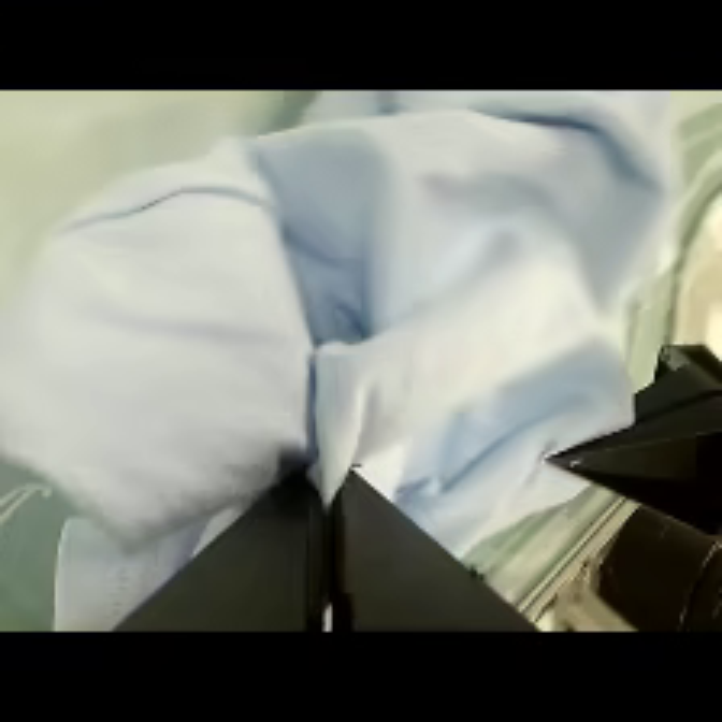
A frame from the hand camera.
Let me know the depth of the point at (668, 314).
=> That's 0.599 m.
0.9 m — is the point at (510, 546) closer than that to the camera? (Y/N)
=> Y
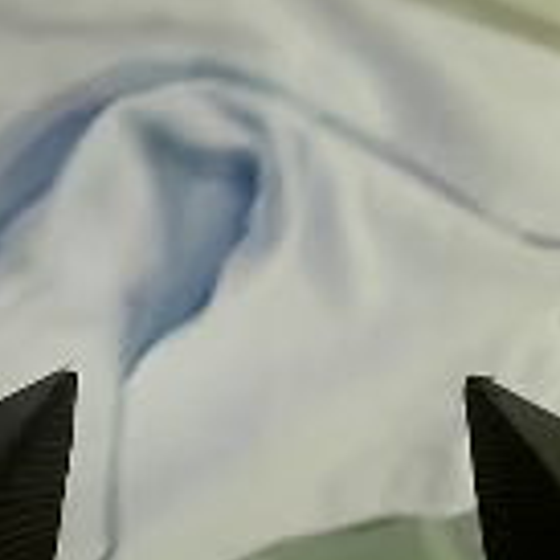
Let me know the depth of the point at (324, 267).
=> That's 0.285 m.
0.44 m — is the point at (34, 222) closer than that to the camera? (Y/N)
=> Y
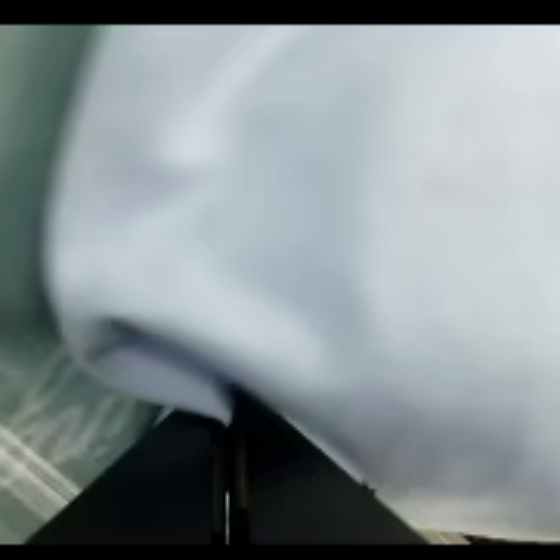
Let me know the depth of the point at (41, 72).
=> That's 0.128 m.
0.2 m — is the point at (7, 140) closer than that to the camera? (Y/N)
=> Y
